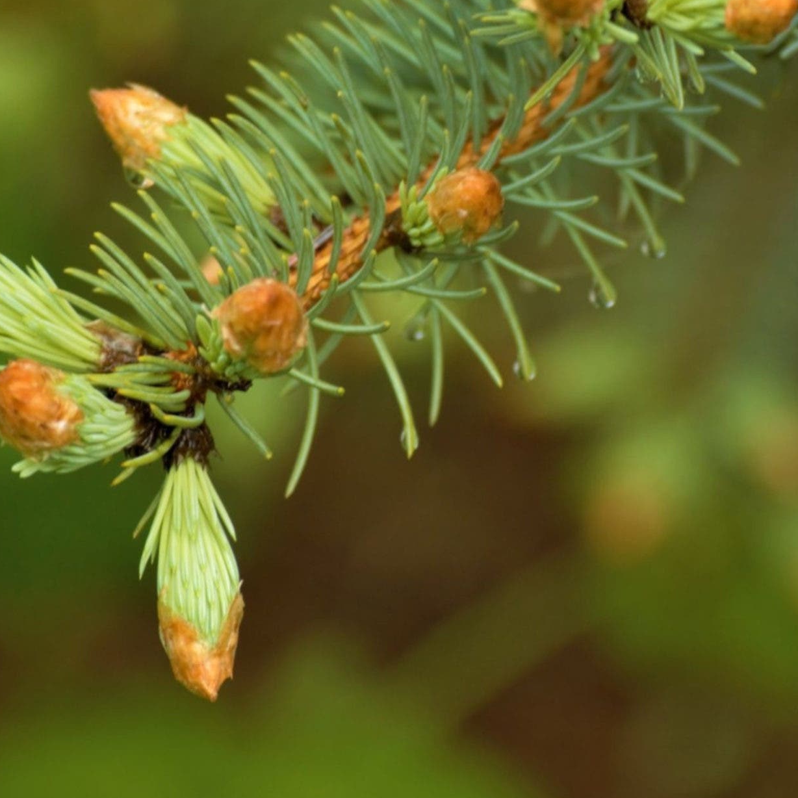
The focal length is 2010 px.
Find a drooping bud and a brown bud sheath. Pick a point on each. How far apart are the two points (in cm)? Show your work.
Drooping bud: at (192, 572), depth ≈ 18.4 cm
Brown bud sheath: at (197, 652), depth ≈ 18.1 cm
Gap across the image ≈ 0.7 cm
Depth gap = 18.4 − 18.1 = 0.3 cm
Distance = √(gap across the image² + depth gap²) = √(0.7² + 0.3²) = 0.8 cm
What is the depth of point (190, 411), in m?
0.190
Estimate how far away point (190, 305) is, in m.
0.190
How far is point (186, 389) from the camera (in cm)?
18.9
